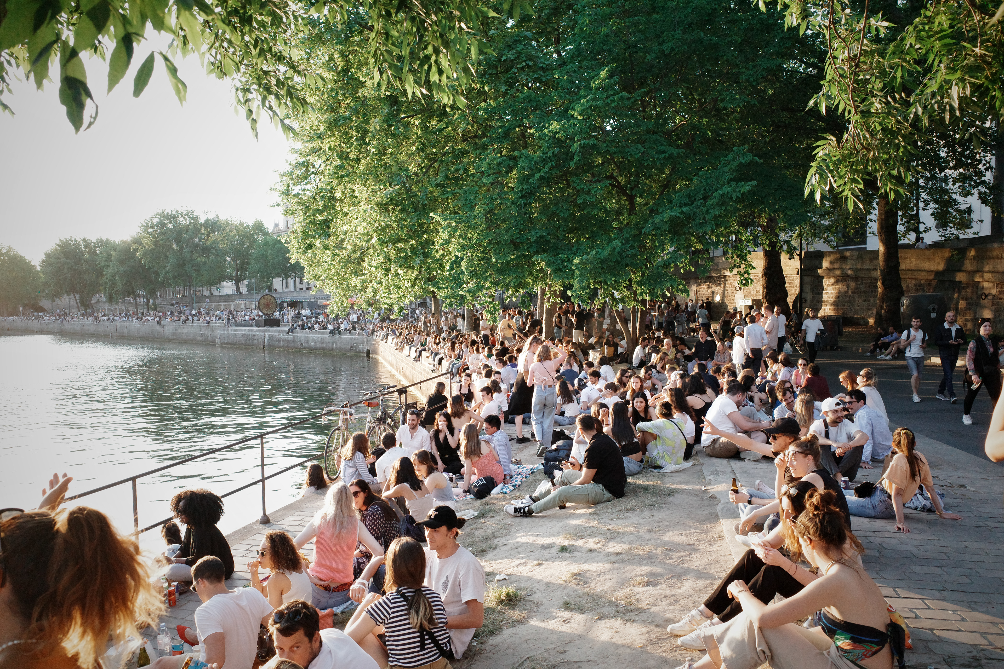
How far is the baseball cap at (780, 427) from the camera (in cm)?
575.0
